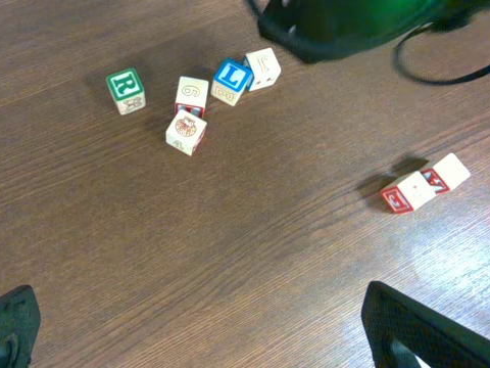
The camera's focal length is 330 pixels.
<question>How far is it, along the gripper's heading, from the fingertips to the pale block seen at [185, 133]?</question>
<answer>~24.0 cm.</answer>
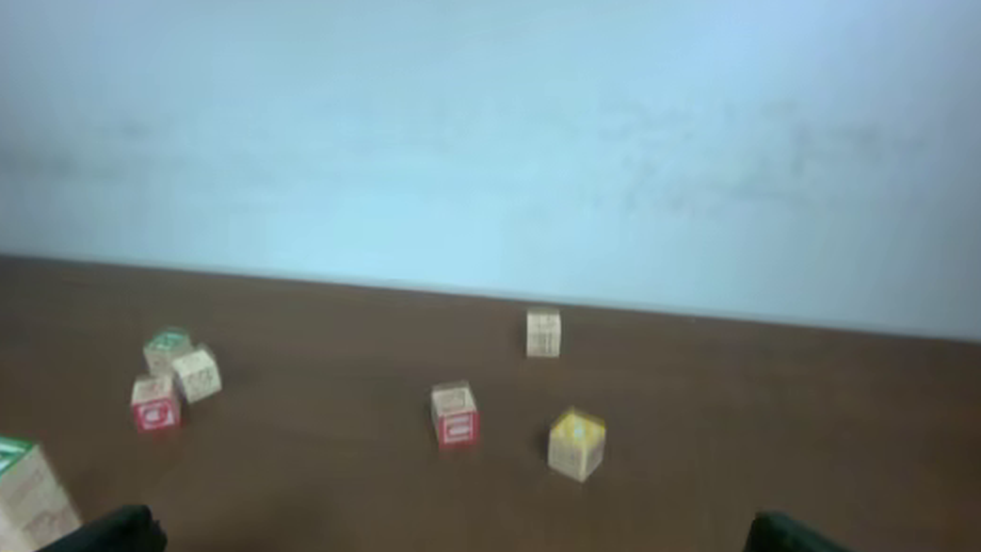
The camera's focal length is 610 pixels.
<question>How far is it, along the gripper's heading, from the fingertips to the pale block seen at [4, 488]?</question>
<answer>~15.3 cm.</answer>
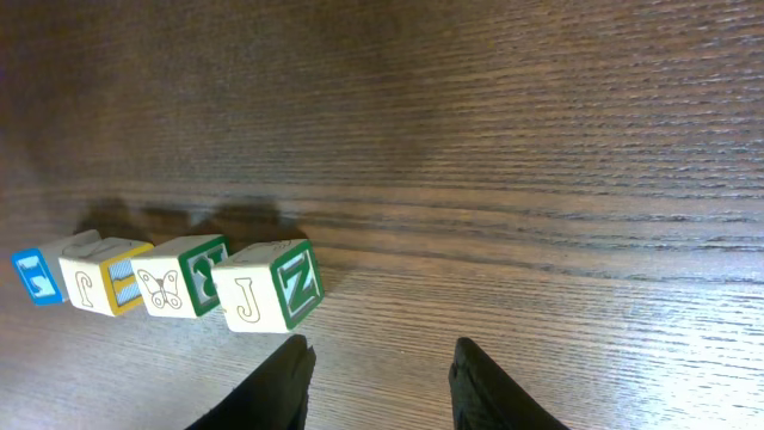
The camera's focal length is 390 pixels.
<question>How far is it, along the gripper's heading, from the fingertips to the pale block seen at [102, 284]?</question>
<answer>~8.0 cm.</answer>
